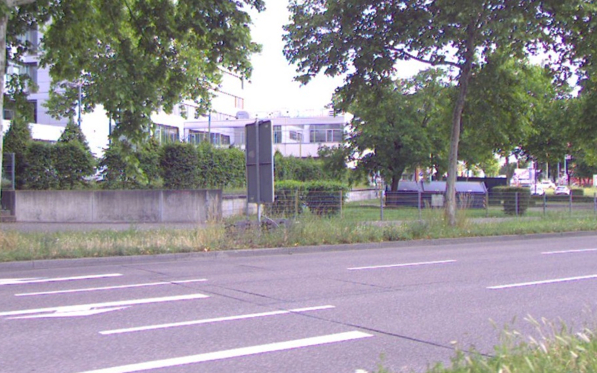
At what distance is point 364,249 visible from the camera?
15156 mm

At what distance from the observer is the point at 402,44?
21748 mm

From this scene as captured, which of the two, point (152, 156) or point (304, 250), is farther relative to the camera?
point (152, 156)

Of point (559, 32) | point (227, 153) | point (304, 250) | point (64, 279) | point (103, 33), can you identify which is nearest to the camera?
point (64, 279)

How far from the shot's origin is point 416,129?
42641 millimetres

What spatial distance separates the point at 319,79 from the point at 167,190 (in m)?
7.50

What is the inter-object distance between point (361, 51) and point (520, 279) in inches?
497

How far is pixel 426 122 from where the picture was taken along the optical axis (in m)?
41.8

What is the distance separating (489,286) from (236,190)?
18608mm

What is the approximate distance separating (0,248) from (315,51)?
46.8 ft

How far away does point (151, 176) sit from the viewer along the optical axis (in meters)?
25.3

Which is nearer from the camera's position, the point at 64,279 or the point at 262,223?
the point at 64,279

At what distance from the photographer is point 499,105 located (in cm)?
2438

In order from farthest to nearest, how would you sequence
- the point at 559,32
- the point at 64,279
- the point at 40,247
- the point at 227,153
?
the point at 227,153 → the point at 559,32 → the point at 40,247 → the point at 64,279

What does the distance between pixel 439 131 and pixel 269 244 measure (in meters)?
29.4

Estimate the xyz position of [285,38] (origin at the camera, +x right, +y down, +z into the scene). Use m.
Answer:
(-0.35, -3.41, 15.65)

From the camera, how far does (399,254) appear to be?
14.0 metres

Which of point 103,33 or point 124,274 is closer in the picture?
point 124,274

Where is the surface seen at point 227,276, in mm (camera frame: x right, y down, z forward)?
(-1132, 1372, 10242)

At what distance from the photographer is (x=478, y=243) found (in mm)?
16861

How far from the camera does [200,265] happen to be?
11.7 metres

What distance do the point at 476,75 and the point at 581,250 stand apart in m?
11.7

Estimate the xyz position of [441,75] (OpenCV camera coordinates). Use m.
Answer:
(8.68, -6.65, 42.02)
